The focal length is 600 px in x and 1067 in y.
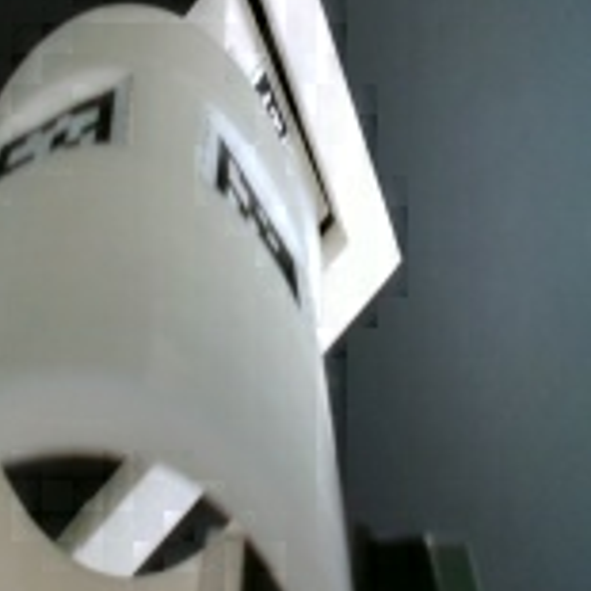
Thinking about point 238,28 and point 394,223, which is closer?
point 238,28

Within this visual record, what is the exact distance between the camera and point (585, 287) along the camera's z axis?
350 millimetres

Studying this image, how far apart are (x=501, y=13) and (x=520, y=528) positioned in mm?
171

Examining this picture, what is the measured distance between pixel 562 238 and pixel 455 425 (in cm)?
8.5

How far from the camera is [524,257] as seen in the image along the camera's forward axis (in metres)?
0.34

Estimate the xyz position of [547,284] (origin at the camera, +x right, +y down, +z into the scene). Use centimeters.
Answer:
(14.3, -0.4, 34.5)

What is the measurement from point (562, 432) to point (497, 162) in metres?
0.10

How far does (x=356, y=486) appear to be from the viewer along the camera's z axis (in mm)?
341

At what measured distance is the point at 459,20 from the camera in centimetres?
31.4

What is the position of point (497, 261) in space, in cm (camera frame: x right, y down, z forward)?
(11.3, -1.1, 33.7)

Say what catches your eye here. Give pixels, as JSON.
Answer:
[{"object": "shade", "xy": [127, 337]}]

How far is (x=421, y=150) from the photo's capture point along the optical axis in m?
0.32

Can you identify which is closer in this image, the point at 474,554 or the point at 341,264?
the point at 341,264

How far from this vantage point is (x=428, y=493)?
35.0 cm

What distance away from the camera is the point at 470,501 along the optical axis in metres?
0.36

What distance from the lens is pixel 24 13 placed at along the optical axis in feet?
0.91

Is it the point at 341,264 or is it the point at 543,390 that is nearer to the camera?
the point at 341,264

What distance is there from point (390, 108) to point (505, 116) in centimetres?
6.5
